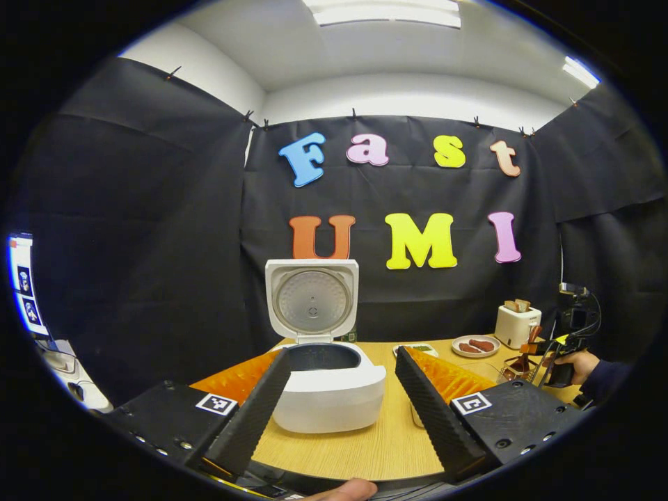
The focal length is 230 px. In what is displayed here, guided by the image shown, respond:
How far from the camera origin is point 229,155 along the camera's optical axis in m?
0.998

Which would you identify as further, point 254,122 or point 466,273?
point 254,122

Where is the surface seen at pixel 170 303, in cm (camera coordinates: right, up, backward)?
(-66.6, -23.2, -69.0)

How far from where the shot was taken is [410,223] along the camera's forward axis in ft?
3.466

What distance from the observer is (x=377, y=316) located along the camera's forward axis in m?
1.003

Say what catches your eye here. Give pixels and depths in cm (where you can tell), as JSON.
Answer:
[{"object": "rice cooker", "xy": [327, 386], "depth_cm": 28.5}, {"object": "table", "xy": [358, 445]}]

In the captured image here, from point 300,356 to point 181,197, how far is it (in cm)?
84.4

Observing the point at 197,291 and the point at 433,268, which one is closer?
the point at 197,291

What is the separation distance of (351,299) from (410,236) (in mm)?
620

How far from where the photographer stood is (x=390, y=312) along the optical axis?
996 millimetres

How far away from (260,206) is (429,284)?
0.970 m

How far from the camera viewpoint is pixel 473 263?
95.2 centimetres

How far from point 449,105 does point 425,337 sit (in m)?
1.714

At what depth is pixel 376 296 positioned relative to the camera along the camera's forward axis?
3.351 ft

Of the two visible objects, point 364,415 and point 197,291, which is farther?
point 197,291

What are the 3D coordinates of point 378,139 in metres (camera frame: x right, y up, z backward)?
(0.241, 0.718, -1.096)

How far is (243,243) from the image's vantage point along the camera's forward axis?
1.082 metres

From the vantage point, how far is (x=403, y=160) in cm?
107.4
